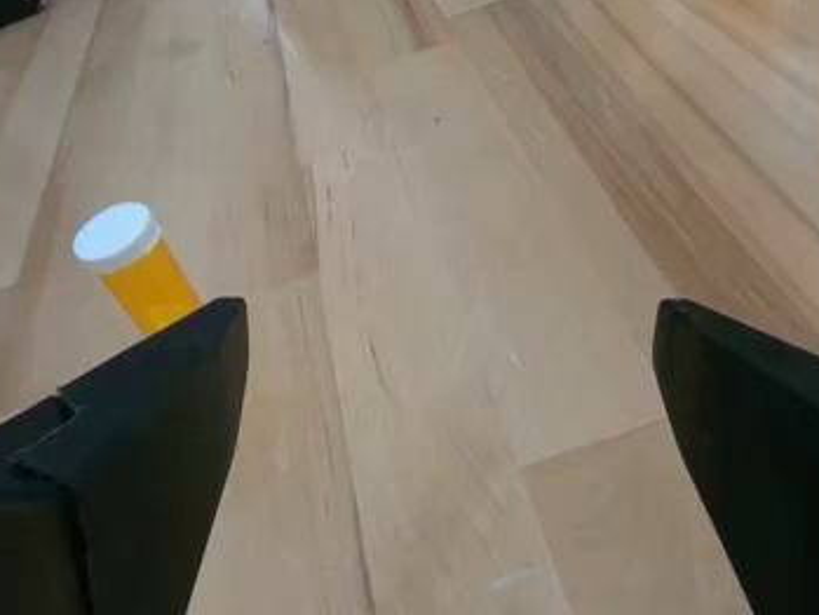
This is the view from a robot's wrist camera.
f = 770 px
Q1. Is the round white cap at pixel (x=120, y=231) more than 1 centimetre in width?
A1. Yes.

